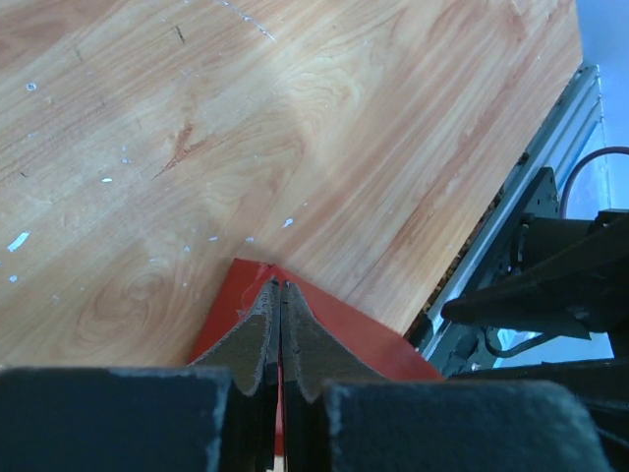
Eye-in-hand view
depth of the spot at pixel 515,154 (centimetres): 42
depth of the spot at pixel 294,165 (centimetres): 23
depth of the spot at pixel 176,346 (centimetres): 19
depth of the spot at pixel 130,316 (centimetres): 17
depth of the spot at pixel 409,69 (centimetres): 29
